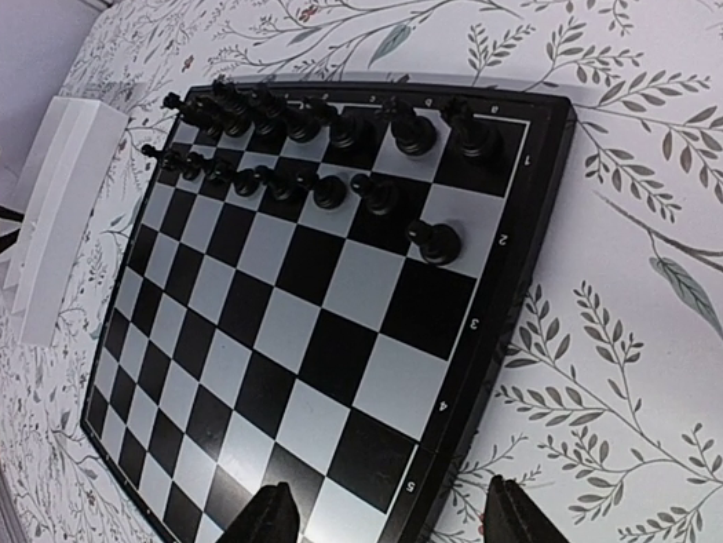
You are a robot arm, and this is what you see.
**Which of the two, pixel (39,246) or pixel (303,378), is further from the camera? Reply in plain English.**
Farther: pixel (39,246)

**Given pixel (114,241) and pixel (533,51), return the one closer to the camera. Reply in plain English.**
Looks like pixel (533,51).

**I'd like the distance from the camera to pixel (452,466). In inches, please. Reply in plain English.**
I'd say 6.3 inches.

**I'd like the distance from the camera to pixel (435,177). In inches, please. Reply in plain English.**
Around 7.2 inches.

